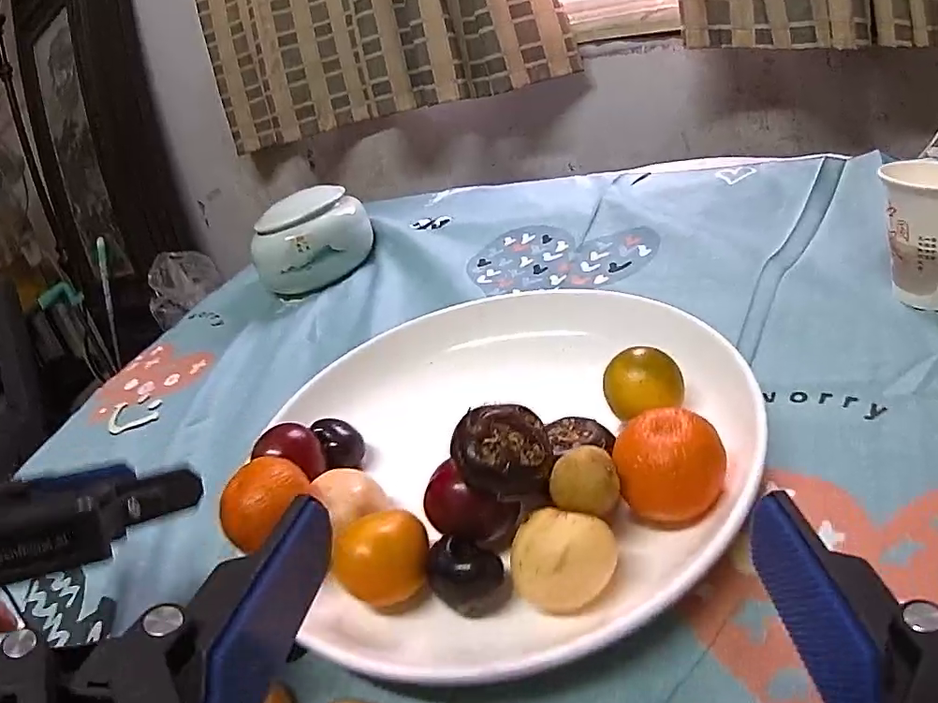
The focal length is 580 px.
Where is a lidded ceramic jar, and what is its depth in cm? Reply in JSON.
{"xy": [312, 239], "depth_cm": 53.9}
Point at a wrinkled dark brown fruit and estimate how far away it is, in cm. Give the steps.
Pixel: (502, 449)
Edges: (449, 445), (553, 462)
Span in the image = √((553 - 449)² + (462 - 445)²) = 105 px
Physical span ≈ 4.0 cm
Distance from the camera = focal length · physical span / span in the image = 580 · 4.0 / 105 = 22.1 cm
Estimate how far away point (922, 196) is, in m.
0.273
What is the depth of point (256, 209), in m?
1.420
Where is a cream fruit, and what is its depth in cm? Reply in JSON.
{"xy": [563, 559], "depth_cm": 18.7}
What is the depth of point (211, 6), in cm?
104.0
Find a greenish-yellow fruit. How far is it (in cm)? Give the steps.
Pixel: (642, 381)
Edges: (604, 392), (680, 370)
Span in the image = √((680 - 604)² + (392 - 370)²) = 79 px
Physical span ≈ 3.8 cm
Distance from the camera = focal length · physical span / span in the image = 580 · 3.8 / 79 = 27.9 cm
